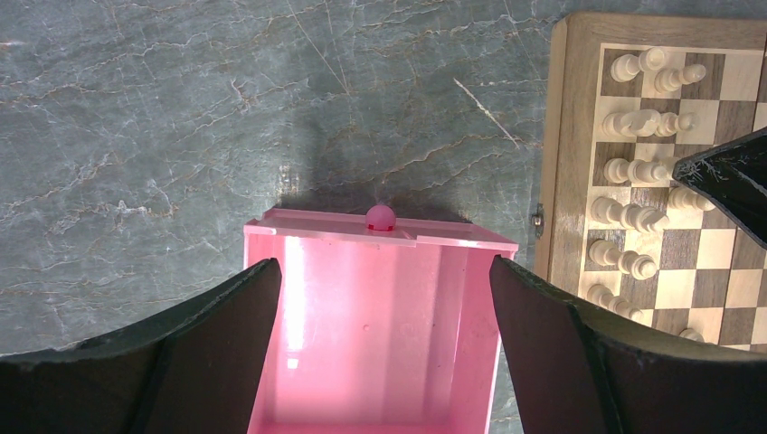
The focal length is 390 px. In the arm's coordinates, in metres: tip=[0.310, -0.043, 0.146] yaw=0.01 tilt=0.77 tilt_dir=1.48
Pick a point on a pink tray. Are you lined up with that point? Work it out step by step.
Pink tray: pixel (384, 344)
Going straight down, the gripper lands at: (374, 240)
Error right in the picture ~ 0.013 m
Error up in the picture ~ -0.091 m
Picture right, in the arm's axes = (cos(yaw), sin(yaw)) = (cos(0.01), sin(0.01)) = (1.000, 0.010)
Picture up, in the arm's axes = (-sin(yaw), cos(yaw)) = (-0.010, 1.000)
Move = error right * picture right + error up * picture up = 0.013 * (1.000, 0.010) + (-0.091) * (-0.010, 1.000) = (0.014, -0.091) m
New position = tip + move = (0.310, -0.043) + (0.014, -0.091) = (0.324, -0.134) m
Length of the move = sqrt(0.014**2 + (-0.091)**2) = 0.092 m
Lined up (within 0.02 m)? 0.092 >= 0.02, so no
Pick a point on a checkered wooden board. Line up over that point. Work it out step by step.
Checkered wooden board: pixel (704, 294)
Going straight down, the gripper lands at: (374, 240)
Error right in the picture ~ 0.254 m
Error up in the picture ~ -0.056 m
Picture right, in the arm's axes = (cos(yaw), sin(yaw)) = (cos(0.01), sin(0.01)) = (1.000, 0.010)
Picture up, in the arm's axes = (-sin(yaw), cos(yaw)) = (-0.010, 1.000)
Move = error right * picture right + error up * picture up = 0.254 * (1.000, 0.010) + (-0.056) * (-0.010, 1.000) = (0.255, -0.053) m
New position = tip + move = (0.310, -0.043) + (0.255, -0.053) = (0.565, -0.096) m
Length of the move = sqrt(0.255**2 + (-0.053)**2) = 0.260 m
Lined up before moving (within 0.02 m)? 0.260 >= 0.02, so no
